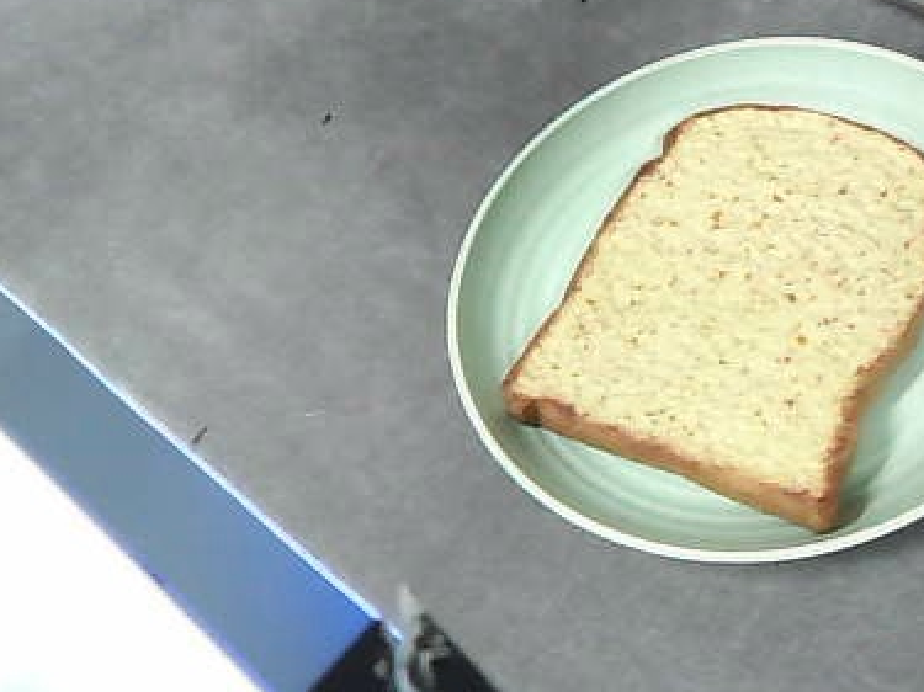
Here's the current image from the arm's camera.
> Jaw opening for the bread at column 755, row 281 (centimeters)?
It measures about 11.0 centimeters.
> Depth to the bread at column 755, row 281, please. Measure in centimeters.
Approximately 36.7 centimeters.
